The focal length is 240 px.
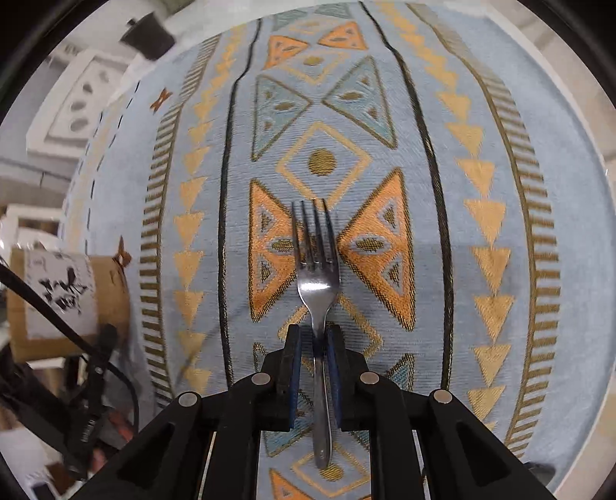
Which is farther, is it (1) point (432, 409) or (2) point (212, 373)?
(2) point (212, 373)

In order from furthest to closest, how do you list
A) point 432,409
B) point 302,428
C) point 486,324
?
point 302,428
point 486,324
point 432,409

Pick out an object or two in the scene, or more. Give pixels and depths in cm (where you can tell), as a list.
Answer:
- counter [500,192]: 10.6 cm
- fork [316,292]: 12.6 cm
- black cable [58,319]

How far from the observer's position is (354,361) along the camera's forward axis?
9.4 cm

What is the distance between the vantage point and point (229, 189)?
0.151 metres

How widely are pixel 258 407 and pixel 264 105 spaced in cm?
19.2

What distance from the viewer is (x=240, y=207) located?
0.485 feet

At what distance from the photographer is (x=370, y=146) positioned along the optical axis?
0.420 ft

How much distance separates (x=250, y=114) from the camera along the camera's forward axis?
150 millimetres

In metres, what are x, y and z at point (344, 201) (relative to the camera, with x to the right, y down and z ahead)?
(0.021, -0.041, 0.131)

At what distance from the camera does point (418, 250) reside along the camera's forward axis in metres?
0.120

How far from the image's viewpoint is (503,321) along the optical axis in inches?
4.07

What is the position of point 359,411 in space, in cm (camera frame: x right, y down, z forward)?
(1.7, 4.6, 6.7)

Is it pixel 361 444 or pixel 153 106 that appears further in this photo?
pixel 153 106

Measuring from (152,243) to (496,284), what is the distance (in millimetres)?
252

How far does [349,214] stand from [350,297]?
47mm

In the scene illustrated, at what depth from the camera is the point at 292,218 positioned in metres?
0.134

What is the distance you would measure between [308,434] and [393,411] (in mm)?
99
